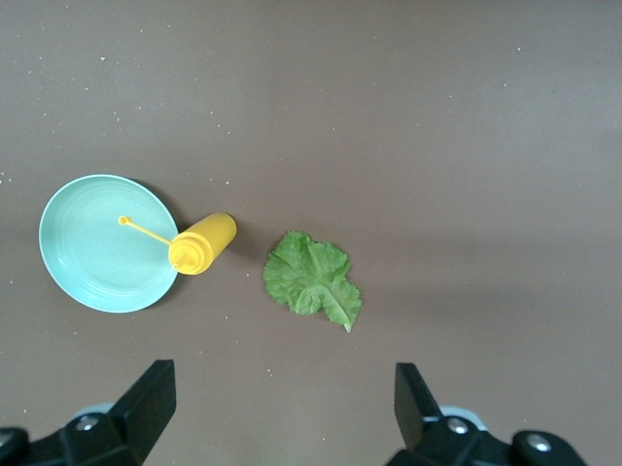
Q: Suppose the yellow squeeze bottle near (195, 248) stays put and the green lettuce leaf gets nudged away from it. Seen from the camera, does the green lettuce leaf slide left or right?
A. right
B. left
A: A
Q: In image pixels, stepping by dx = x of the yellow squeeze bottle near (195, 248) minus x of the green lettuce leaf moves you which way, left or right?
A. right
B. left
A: B
